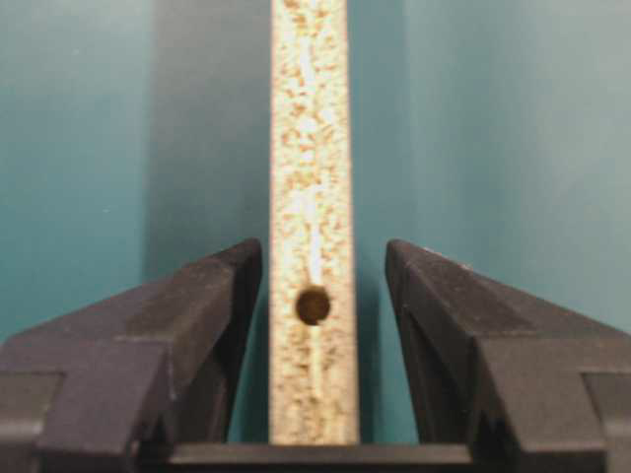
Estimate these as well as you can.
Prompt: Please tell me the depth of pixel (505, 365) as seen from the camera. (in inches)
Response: 3.0

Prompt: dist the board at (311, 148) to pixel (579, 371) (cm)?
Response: 6.9

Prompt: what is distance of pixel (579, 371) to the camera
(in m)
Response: 0.075

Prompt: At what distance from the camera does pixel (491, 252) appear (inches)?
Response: 6.9

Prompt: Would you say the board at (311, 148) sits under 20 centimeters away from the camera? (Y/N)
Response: Y

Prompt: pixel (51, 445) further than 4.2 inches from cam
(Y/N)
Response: N

